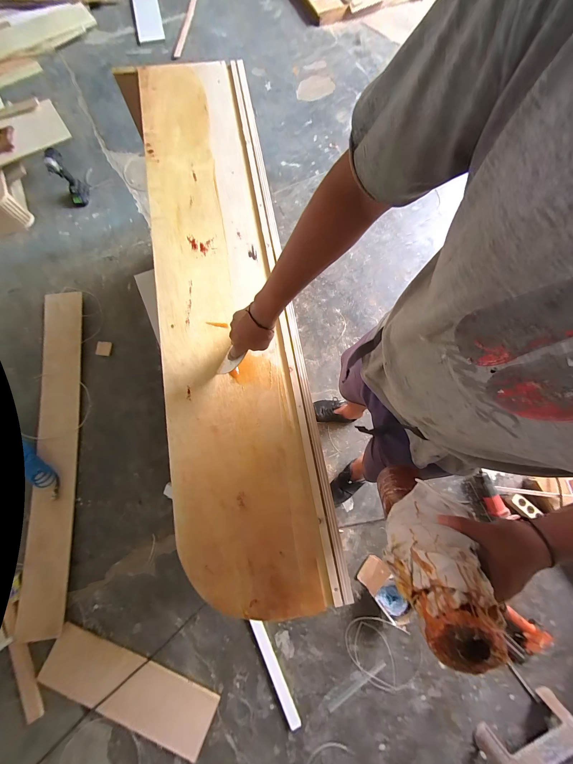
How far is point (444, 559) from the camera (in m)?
0.325
